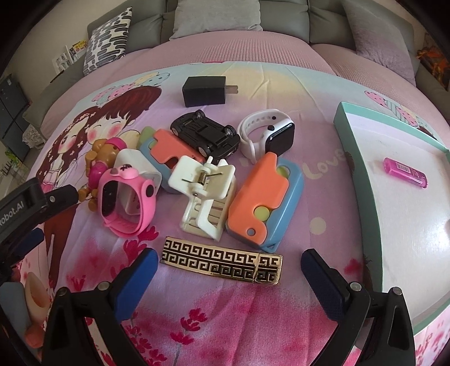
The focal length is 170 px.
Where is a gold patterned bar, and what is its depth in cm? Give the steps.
Location: (222, 260)
Opposite edges: (219, 277), (223, 247)
Size in the image = √((223 − 219)² + (277 − 247)²) = 30 px
Actual size ≈ 1.9 cm
Distance from the camera = focal length × actual size / size in the image = 170 × 1.9 / 30 = 10.8 cm
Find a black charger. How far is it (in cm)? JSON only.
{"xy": [205, 91], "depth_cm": 17.5}
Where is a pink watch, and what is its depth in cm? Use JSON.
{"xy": [128, 201], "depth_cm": 11.9}
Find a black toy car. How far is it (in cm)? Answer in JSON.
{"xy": [207, 135], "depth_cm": 13.7}
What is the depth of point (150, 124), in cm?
18.7
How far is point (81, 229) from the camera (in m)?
0.133
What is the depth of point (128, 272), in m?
0.076
